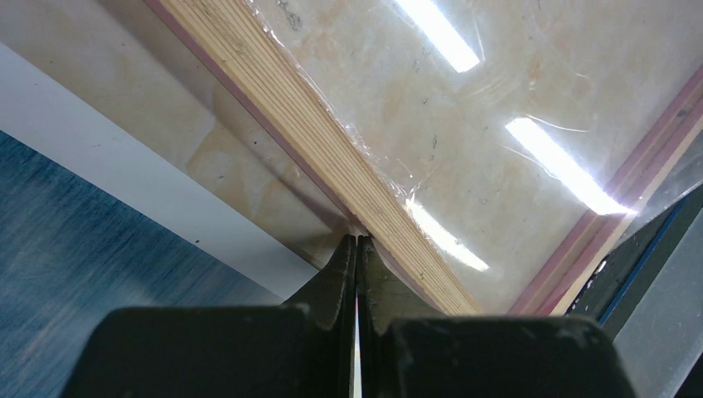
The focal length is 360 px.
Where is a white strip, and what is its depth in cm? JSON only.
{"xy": [55, 123], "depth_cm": 9.0}
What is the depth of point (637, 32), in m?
0.222
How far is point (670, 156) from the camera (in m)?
0.283
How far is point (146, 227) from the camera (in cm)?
10.9
